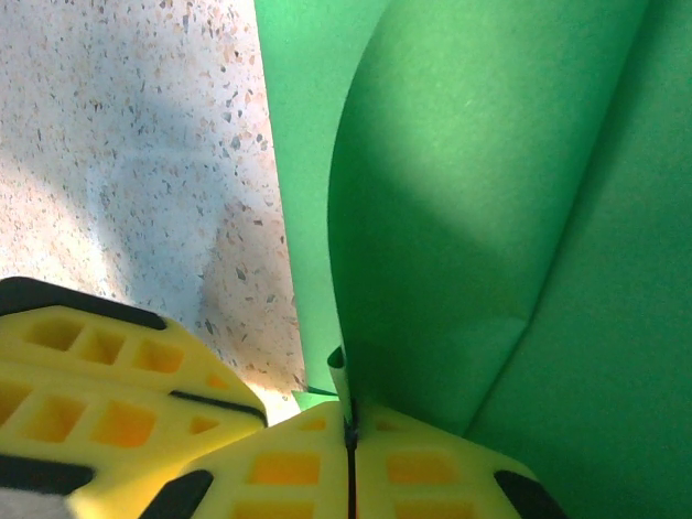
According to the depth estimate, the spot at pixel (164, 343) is 11 centimetres from the camera.
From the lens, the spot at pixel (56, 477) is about 7 centimetres away.
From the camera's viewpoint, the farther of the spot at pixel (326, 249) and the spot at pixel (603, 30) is the spot at pixel (326, 249).
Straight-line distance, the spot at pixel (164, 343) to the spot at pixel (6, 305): 4 centimetres.
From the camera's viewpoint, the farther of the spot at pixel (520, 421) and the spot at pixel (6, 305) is the spot at pixel (6, 305).
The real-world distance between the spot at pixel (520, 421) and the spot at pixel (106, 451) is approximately 8 centimetres.
